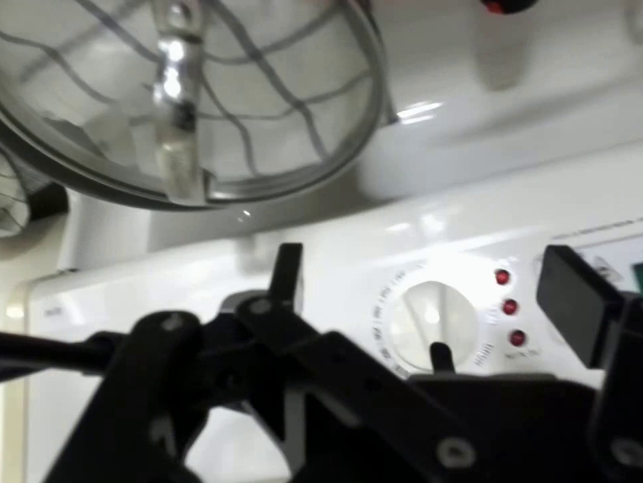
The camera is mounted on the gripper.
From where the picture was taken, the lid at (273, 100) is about 21.6 cm away.
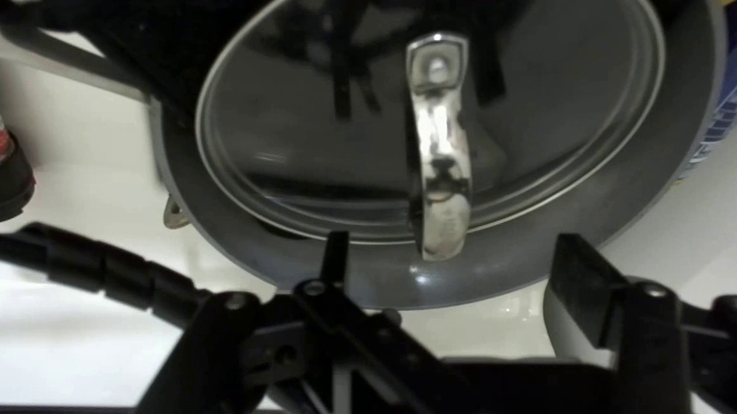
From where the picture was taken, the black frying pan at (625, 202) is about 21.0 cm away.
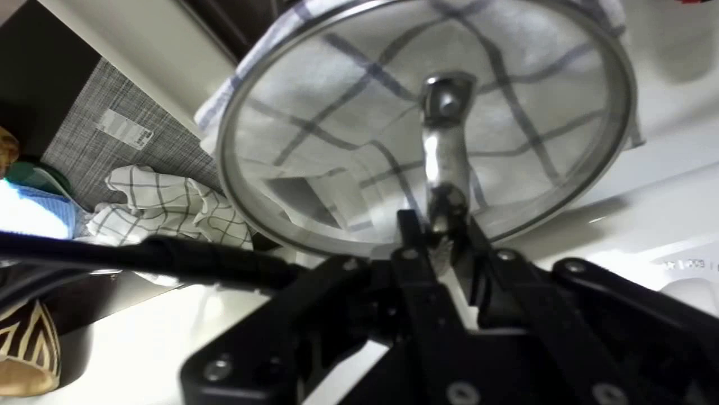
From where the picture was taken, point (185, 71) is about 32.2 cm away.
